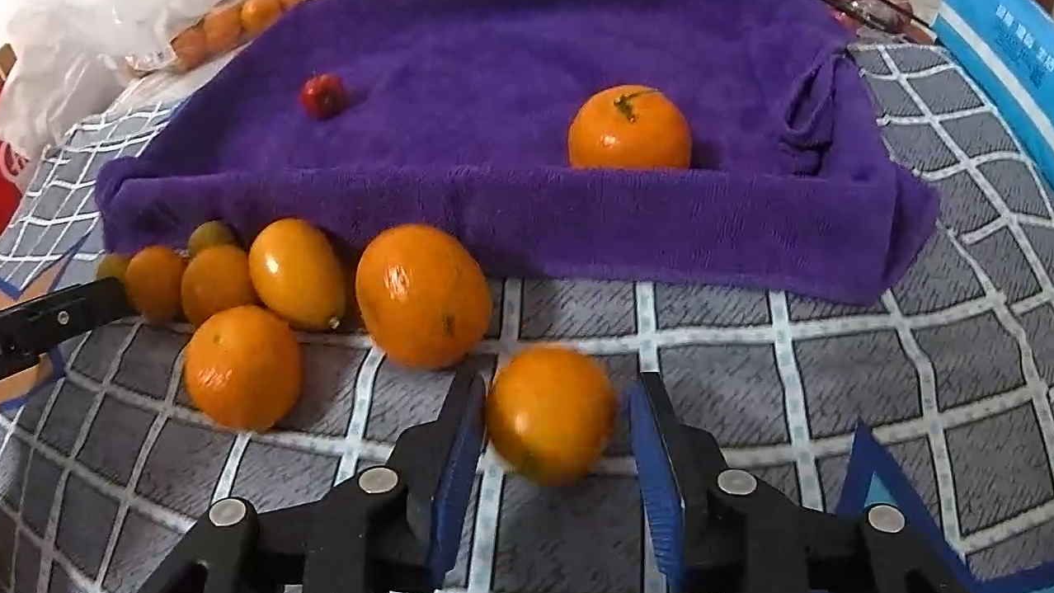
Question: Facing the camera, which way do I nudge the small orange located at column 552, row 412 so it gets nearer the small red fruit located at column 322, row 95, my left or right?
Answer: Right

Question: To shift a zoomed-in viewing window from the small orange located at column 552, row 412 over to the small red fruit located at column 322, row 95, would the window move right or left?
Answer: Left

Question: Suppose a haze effect is added that grows stronger toward the bottom of the picture; which of the small orange located at column 552, row 412 or the small red fruit located at column 322, row 95 looks hazier?
Answer: The small orange

